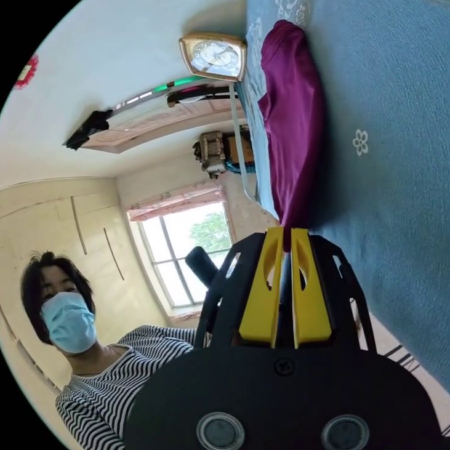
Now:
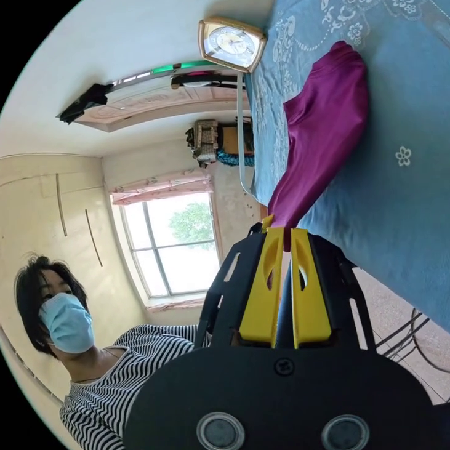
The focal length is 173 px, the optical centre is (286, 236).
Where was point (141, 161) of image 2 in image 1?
[154, 178]
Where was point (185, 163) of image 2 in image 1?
[196, 176]
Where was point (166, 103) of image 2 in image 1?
[169, 121]
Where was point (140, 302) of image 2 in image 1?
[163, 313]
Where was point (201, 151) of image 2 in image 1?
[209, 163]
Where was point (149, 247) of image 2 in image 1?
[170, 259]
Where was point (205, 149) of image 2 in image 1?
[213, 161]
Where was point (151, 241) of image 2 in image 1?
[171, 253]
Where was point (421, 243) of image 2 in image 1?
[393, 258]
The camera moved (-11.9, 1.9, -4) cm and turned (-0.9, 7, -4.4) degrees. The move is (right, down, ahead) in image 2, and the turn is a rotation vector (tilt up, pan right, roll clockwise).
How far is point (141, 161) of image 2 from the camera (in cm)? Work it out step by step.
Same point in image 1: (154, 178)
Lens distortion: too large to triangulate
Estimated depth ~ 306.1 cm
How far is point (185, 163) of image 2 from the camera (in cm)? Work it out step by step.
Same point in image 1: (196, 176)
Lens distortion: too large to triangulate
Estimated depth ~ 345.3 cm
